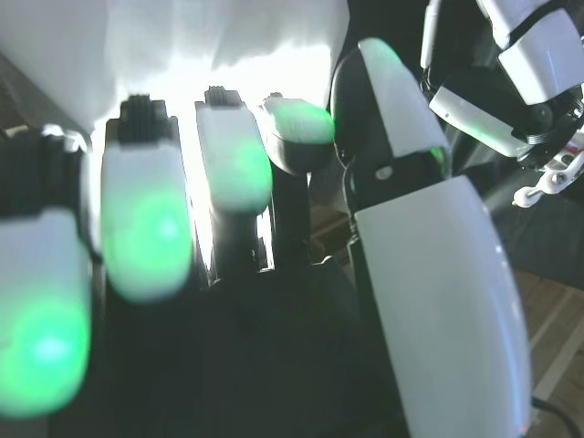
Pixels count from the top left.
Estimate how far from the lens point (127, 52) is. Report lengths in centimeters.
Close to 37.7 cm.
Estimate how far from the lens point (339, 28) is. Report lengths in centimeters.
Close to 66.9 cm.
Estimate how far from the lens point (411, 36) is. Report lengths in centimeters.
Close to 83.6 cm.
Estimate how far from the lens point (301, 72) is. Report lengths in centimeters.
Close to 64.9 cm.
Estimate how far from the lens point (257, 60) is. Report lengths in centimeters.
Close to 54.3 cm.
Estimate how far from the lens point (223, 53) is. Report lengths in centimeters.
Close to 48.0 cm.
